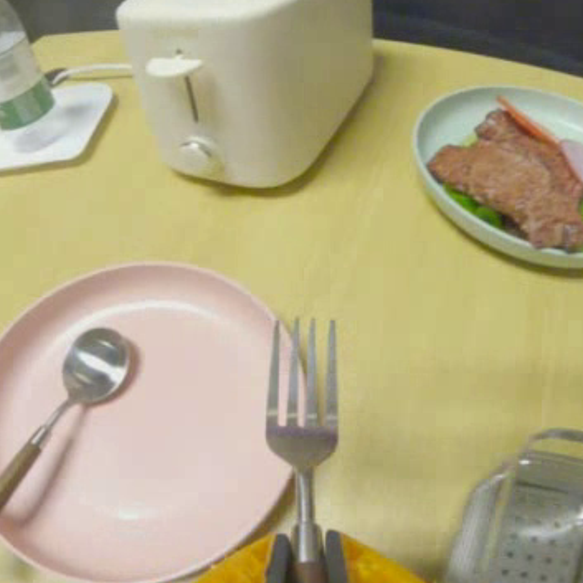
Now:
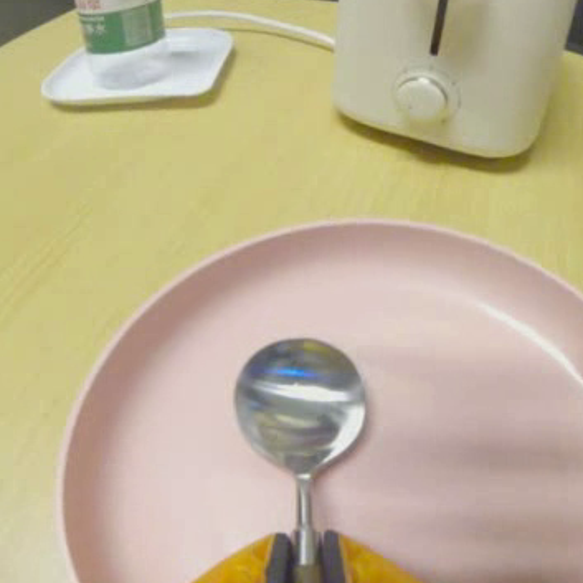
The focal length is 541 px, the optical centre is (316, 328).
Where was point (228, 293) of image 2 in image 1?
[58, 319]
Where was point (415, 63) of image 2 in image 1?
[188, 130]
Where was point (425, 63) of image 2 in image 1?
[193, 129]
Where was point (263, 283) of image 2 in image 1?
[79, 311]
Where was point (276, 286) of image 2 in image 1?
[87, 312]
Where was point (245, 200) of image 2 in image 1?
[92, 245]
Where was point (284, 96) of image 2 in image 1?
[138, 147]
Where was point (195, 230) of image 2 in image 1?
[60, 271]
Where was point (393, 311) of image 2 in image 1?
[155, 322]
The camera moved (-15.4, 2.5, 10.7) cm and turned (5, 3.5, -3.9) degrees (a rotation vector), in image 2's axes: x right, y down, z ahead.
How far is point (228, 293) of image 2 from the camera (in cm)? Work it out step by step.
Same point in image 1: (58, 319)
Lens distortion: too large to triangulate
Depth ≈ 20.9 cm
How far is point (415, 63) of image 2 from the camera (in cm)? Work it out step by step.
Same point in image 1: (188, 130)
Lens distortion: too large to triangulate
Depth ≈ 25.4 cm
